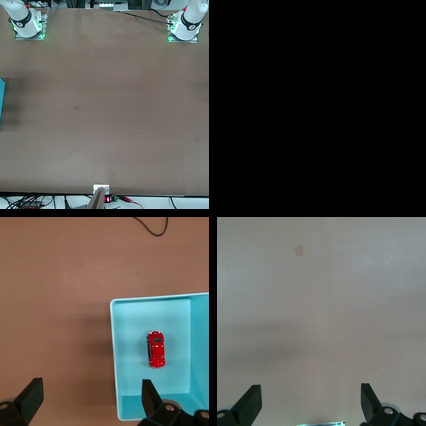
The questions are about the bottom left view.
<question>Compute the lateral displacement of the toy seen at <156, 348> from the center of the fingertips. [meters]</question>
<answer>0.158 to the right</answer>
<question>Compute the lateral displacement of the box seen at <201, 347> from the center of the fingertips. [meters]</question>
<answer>0.268 to the right</answer>
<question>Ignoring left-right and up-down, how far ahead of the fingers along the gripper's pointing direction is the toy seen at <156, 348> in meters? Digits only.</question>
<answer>0.299</answer>
